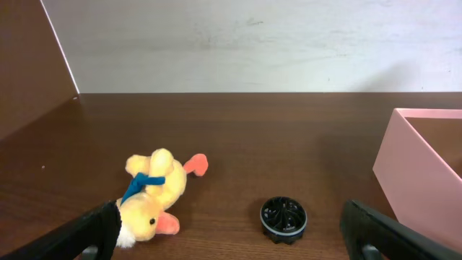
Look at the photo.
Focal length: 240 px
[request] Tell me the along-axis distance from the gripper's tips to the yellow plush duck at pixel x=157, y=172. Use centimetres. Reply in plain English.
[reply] Something like 15.6 cm.
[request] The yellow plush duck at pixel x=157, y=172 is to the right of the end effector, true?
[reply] No.
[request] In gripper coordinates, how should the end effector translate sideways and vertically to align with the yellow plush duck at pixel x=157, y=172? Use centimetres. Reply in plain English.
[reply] It's 8.8 cm left and 9.4 cm down in the gripper's frame.
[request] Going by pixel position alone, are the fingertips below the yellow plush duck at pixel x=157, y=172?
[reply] Yes.
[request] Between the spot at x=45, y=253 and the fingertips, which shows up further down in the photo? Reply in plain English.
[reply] In the photo, the spot at x=45, y=253 appears further down.
